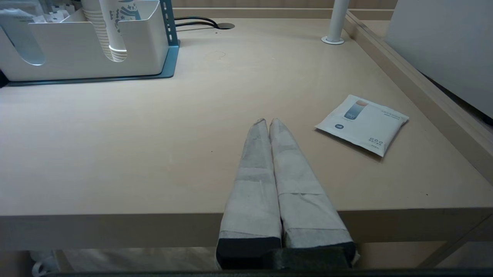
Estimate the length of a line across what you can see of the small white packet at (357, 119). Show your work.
Physical size ≈ 9.7 cm
Edge pixels: (334, 109), (395, 136)
Size in pixels = √((395 - 334)² + (136 - 109)²) = 67 px
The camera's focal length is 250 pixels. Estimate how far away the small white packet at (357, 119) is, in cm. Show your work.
Distance from the camera = focal length · physical size / size in pixels = 250 · 9.7 / 67 = 36.2 cm
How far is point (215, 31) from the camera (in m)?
0.689
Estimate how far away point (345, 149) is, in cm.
34.7
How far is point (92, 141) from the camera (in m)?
0.356
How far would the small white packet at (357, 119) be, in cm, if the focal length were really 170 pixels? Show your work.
Distance from the camera = focal length · physical size / size in pixels = 170 · 9.7 / 67 = 24.6 cm
